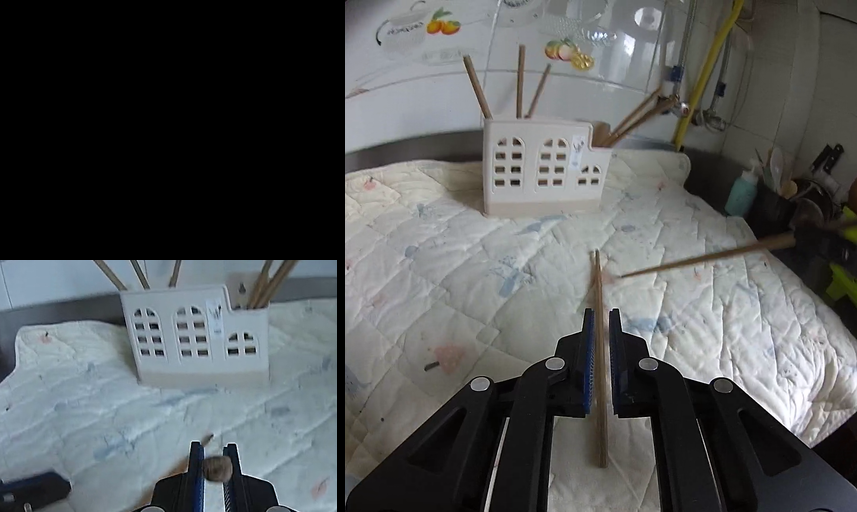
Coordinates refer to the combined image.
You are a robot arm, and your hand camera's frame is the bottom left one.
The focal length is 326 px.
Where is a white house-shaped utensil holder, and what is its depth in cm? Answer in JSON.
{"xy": [193, 334], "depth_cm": 41.0}
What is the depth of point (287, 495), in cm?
26.4
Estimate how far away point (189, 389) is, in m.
0.445
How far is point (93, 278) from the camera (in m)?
0.546
